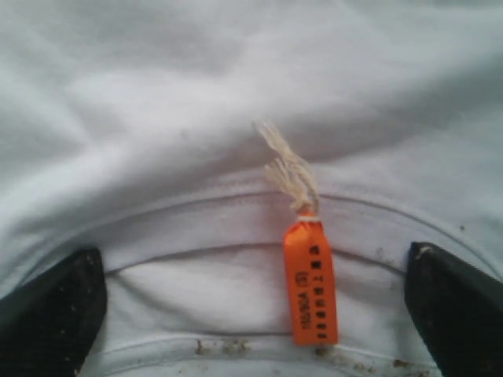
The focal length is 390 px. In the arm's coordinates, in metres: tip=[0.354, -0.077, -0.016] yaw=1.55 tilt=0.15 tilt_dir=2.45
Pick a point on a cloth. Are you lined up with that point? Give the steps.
Cloth: pixel (134, 156)
Spot straight below the gripper: (253, 265)
Error right in the image ≈ -0.036 m
Error up in the image ≈ 0.036 m
Image right, in the arm's axes = (cos(yaw), sin(yaw)) = (cos(1.55), sin(1.55)) = (0.021, 1.000)
Image up, in the arm's axes = (-sin(yaw), cos(yaw)) = (-1.000, 0.021)
Move = error right × image right + error up × image up = -0.036 × (0.021, 1.000) + 0.036 × (-1.000, 0.021) = (-0.037, -0.035) m
Target = tip + move = (0.354, -0.077) + (-0.037, -0.035) = (0.317, -0.112) m
Distance to move = √((-0.037)² + (-0.035)²) = 0.051 m
Lined up (within 0.02 m)? 0.051 ≥ 0.02, so no
